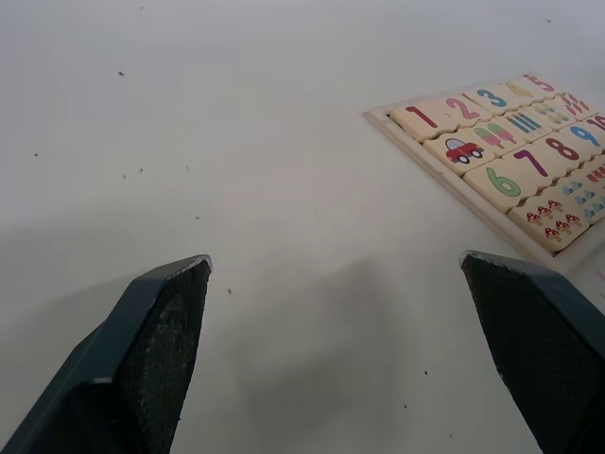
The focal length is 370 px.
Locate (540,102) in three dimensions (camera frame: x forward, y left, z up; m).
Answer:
(0.267, -0.173, 0.090)

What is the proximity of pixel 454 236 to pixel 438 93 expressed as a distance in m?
0.126

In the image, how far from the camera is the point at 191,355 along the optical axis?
8.4 centimetres

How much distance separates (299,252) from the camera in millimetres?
141

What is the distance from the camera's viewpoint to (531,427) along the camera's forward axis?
72mm

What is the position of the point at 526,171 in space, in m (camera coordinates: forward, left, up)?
(0.202, -0.123, 0.030)

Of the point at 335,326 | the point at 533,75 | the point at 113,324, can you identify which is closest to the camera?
the point at 113,324

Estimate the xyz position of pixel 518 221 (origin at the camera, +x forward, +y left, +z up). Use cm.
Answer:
(17.7, -10.4, 0.2)

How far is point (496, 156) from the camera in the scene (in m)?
0.208

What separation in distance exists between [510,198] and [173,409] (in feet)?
0.583

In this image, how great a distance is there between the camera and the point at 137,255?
0.410 ft

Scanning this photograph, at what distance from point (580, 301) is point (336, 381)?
70 millimetres

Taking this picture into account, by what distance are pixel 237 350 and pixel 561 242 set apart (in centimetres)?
15.6

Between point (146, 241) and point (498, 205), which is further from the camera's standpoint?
point (498, 205)

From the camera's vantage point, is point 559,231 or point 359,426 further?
point 559,231

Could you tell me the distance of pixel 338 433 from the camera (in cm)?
10.4

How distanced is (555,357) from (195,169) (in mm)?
136

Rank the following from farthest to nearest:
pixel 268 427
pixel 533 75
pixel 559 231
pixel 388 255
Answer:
pixel 533 75
pixel 559 231
pixel 388 255
pixel 268 427

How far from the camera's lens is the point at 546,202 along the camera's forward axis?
18.8 cm

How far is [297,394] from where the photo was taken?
0.354 ft

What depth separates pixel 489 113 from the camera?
23.5 centimetres

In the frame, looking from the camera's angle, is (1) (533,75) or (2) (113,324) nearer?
(2) (113,324)
